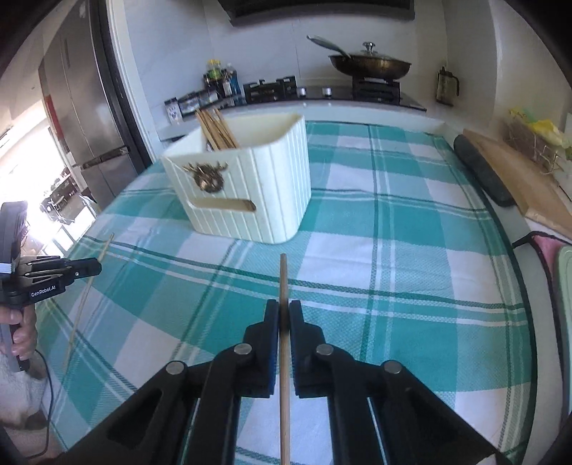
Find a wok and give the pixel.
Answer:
[370,64]

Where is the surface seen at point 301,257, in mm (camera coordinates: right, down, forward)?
(21, 11, 247)

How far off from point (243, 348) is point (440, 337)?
0.615 feet

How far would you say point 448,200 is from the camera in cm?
27.6

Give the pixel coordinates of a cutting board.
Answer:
[515,179]

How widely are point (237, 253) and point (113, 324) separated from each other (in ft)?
0.652

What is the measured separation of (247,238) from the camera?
271mm

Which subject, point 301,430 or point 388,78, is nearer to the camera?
point 301,430

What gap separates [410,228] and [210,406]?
11.23 inches

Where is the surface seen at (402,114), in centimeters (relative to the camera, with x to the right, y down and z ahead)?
(32.6, -36.3, 45.1)

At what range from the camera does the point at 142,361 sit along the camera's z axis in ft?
0.586

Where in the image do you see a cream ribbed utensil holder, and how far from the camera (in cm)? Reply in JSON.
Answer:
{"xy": [247, 186], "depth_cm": 20.8}

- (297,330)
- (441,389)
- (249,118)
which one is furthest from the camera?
(249,118)

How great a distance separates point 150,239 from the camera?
31.1 centimetres

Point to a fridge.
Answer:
[82,107]

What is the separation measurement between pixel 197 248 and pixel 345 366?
25.9 cm

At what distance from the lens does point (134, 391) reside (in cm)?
15.3

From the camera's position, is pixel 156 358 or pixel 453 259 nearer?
pixel 156 358

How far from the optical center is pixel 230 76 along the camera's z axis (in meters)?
0.885

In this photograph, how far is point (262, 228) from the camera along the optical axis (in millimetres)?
248

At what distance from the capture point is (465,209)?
0.836 ft
